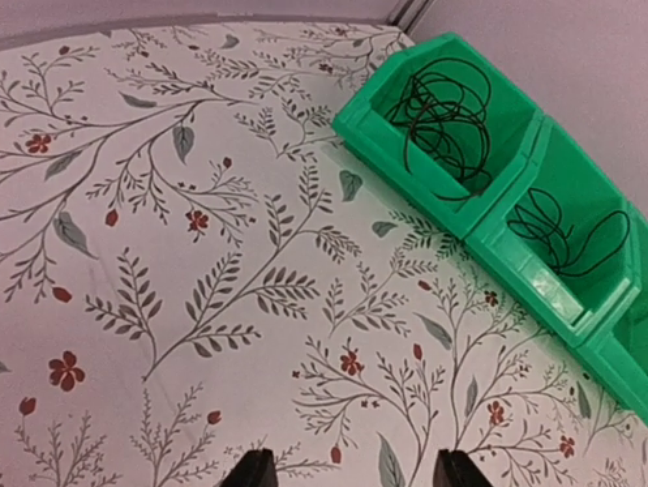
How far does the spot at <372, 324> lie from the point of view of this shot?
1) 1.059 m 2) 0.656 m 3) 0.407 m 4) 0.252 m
4) 0.252 m
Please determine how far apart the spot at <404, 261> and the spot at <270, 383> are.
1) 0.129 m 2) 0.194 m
1) 0.129 m
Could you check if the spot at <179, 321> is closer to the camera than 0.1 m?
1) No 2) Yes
1) No
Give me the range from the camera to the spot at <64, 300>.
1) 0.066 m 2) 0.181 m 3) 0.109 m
2) 0.181 m
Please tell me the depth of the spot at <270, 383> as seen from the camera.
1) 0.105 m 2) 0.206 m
2) 0.206 m
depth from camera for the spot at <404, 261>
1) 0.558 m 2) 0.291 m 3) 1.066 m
2) 0.291 m
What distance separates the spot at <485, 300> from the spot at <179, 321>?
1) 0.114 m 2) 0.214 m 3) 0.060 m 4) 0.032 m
2) 0.214 m
